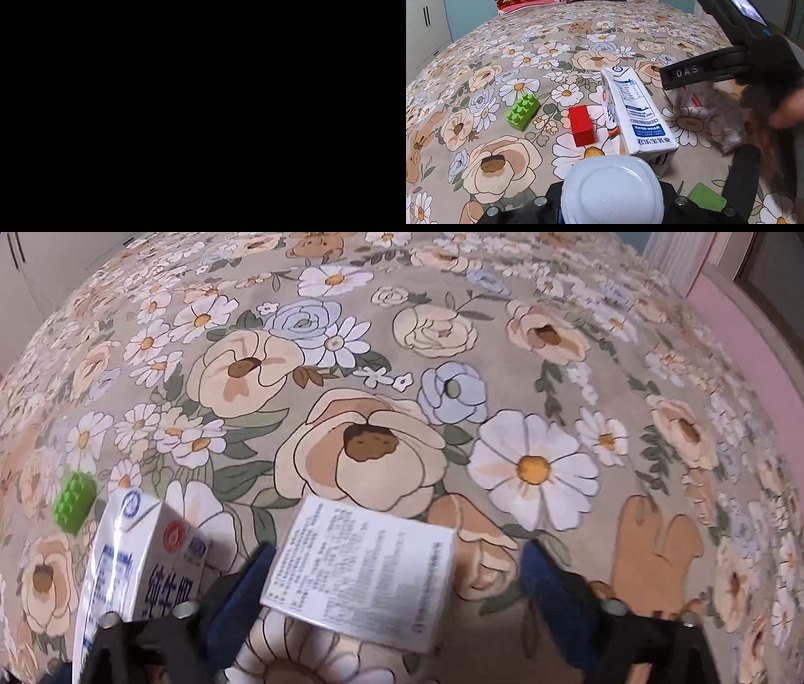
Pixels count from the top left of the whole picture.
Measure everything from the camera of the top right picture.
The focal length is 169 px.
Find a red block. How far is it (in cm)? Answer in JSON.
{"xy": [581, 126], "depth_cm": 15.7}
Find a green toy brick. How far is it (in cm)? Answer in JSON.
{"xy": [523, 110], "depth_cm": 17.6}
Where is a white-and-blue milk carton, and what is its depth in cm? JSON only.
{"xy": [634, 115], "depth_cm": 12.8}
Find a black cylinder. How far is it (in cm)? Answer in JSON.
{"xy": [741, 181], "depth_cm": 10.8}
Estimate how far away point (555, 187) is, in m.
0.092
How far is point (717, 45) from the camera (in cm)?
46.4
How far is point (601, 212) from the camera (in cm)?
6.8
